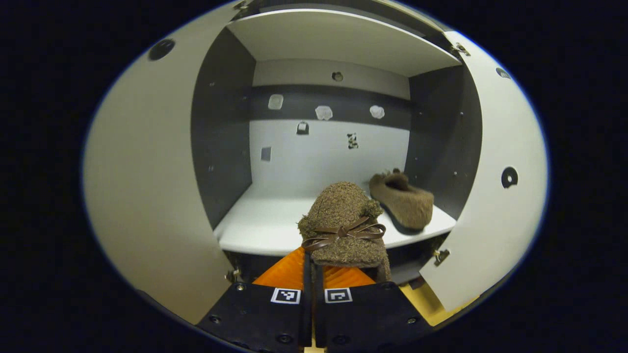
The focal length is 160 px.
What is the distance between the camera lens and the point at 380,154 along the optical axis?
45.0cm

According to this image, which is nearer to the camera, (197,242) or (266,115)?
(197,242)

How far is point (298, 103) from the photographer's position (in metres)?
0.385

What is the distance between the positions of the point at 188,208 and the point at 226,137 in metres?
0.189

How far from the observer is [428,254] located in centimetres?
29.8

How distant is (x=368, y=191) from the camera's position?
1.421ft

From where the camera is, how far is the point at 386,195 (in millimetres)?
296

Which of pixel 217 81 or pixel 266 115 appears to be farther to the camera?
pixel 266 115

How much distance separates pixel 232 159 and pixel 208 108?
15.6 centimetres

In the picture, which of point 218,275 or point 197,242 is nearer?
point 197,242

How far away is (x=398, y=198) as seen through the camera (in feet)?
0.835

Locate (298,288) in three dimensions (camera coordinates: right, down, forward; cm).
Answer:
(-1.0, 7.5, 7.3)

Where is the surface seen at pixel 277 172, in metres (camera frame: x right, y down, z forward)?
(-0.110, -0.021, 0.464)

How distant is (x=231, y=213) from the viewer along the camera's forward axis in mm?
297

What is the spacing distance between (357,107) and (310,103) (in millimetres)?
134

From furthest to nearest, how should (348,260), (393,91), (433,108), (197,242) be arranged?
(393,91) > (433,108) > (197,242) > (348,260)

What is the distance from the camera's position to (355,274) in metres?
0.089

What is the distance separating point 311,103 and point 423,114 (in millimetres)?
339

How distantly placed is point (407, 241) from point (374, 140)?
0.330m

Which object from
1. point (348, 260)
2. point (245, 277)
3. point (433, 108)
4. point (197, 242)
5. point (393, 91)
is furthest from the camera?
point (393, 91)

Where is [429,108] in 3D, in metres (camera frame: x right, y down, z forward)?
(0.333, -0.232, 0.320)

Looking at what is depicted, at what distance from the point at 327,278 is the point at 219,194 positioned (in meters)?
0.258

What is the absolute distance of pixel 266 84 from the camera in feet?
1.174
